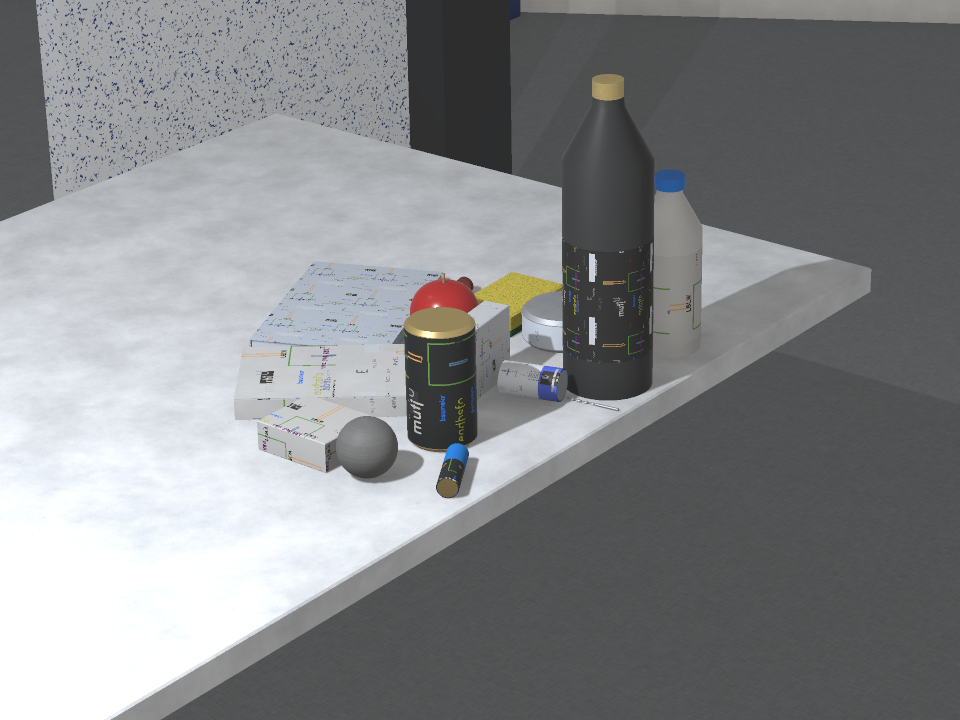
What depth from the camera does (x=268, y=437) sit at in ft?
8.04

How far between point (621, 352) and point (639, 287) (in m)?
0.07

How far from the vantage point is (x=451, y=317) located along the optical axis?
95.76 inches

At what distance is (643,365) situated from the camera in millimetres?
2549

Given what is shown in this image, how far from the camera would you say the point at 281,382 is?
254.8 centimetres

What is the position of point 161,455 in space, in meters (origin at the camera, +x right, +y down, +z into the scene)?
(-0.297, 0.089, 2.457)

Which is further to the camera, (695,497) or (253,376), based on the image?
(695,497)

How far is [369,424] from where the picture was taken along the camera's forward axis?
2.38 meters

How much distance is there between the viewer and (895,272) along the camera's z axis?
4483 millimetres

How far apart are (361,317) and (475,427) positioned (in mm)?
296

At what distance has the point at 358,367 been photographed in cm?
257.6

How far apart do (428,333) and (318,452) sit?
5.86 inches

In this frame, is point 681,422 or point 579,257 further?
point 681,422

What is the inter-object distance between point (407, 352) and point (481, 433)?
0.390 feet

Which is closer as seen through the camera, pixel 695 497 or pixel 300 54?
pixel 695 497

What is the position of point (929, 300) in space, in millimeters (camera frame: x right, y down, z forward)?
(745, -99, 4371)

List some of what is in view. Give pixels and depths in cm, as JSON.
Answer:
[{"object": "book", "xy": [323, 378], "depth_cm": 255.5}, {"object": "box", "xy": [306, 432], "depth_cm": 242.7}]

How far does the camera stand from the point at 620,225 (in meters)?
2.47
